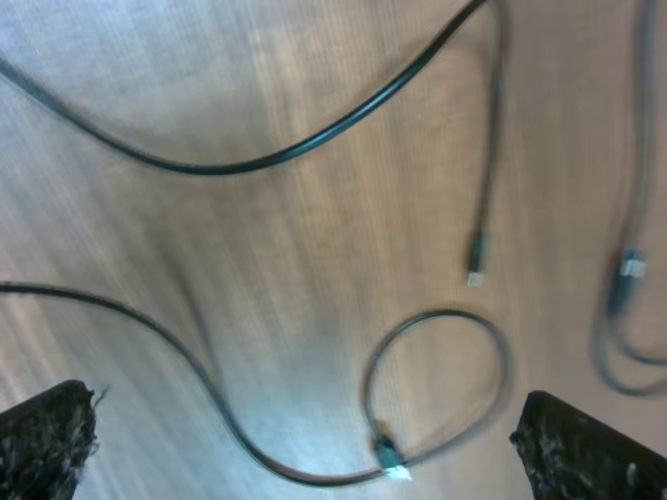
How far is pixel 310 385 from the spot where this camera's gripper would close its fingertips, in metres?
0.158

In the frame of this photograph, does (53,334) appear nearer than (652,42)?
Yes

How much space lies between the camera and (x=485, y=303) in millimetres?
270

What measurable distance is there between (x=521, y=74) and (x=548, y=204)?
2.97 inches

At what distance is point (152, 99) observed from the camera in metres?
0.172

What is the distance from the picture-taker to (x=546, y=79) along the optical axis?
0.230 m

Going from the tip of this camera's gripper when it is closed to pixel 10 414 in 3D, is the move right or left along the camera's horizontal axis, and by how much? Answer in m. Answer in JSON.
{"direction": "left", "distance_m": 0.048}

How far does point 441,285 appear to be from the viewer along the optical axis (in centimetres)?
25.4

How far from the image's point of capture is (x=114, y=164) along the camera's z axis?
17.6 cm

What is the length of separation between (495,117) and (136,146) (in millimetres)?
169

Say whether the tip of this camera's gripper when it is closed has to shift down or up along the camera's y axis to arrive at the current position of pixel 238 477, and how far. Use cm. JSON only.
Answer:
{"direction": "down", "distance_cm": 9.6}

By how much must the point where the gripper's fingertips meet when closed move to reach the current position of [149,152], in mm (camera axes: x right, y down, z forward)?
(-69, -74, 84)

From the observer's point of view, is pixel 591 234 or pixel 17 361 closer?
pixel 17 361

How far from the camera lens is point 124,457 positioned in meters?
0.225

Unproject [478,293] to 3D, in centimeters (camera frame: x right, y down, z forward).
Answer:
(8.4, 2.5, 26.5)

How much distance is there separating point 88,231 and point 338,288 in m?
0.119

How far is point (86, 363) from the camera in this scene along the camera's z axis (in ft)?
0.659

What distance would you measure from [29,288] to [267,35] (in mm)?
143

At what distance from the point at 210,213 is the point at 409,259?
0.347ft

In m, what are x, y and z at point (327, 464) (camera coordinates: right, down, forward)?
(-0.004, 0.131, 0.274)

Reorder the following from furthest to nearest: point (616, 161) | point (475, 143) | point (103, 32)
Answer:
point (616, 161), point (475, 143), point (103, 32)

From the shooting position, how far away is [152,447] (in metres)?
0.229

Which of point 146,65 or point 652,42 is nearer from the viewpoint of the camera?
point 146,65

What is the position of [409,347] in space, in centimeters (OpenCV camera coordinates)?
(4.3, 5.7, 26.2)

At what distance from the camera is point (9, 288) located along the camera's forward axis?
0.586ft

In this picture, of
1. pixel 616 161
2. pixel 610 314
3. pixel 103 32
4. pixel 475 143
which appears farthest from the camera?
pixel 610 314

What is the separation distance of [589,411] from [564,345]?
3.08 inches
